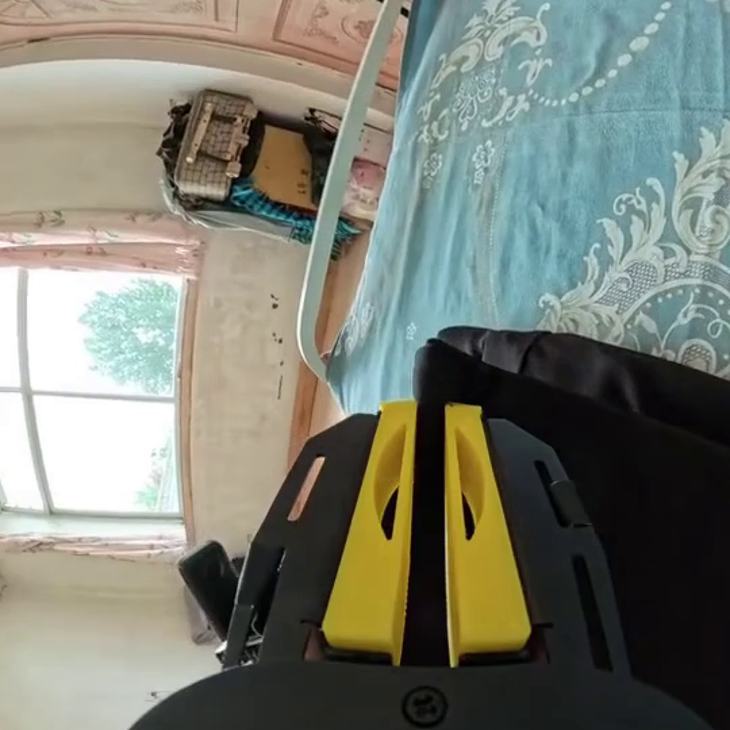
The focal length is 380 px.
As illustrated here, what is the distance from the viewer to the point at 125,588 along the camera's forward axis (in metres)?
2.966

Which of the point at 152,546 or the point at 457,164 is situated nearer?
the point at 457,164

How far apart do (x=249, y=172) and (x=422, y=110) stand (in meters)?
1.600

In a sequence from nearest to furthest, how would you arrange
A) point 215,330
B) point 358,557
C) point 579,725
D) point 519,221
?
1. point 579,725
2. point 358,557
3. point 519,221
4. point 215,330

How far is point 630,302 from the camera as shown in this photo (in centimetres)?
21.4

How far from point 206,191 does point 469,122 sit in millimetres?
1756

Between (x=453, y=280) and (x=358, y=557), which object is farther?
(x=453, y=280)

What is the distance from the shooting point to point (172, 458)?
3.105 metres

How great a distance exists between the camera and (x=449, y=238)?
434 millimetres

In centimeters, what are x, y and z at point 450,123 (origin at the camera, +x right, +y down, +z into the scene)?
(10.5, -33.6, 46.0)

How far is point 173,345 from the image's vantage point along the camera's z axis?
9.193 ft

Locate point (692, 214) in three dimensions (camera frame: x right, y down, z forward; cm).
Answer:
(20.0, -10.5, 17.1)

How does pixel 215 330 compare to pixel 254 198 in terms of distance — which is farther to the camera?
pixel 215 330

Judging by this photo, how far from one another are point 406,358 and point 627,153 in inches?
13.63

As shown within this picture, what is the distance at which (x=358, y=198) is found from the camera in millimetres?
1946

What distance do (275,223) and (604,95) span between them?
6.814 feet

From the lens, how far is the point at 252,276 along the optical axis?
2.723 metres

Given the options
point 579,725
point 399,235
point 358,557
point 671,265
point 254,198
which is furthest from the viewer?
point 254,198

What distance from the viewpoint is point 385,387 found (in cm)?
53.5

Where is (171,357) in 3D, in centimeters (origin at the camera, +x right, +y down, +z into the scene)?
(-154.0, -9.0, 283.5)

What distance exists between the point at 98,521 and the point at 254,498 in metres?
1.622

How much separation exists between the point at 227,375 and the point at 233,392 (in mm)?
157

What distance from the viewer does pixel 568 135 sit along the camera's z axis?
0.898ft
